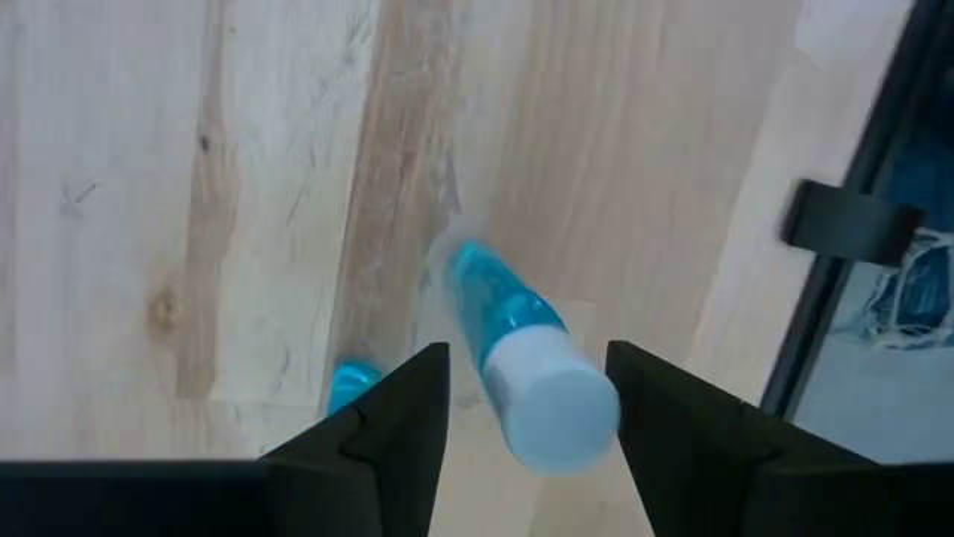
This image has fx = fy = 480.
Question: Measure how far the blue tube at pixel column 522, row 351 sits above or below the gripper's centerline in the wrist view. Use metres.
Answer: 0.009 meters up

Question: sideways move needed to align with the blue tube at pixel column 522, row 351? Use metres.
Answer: 0.002 meters left

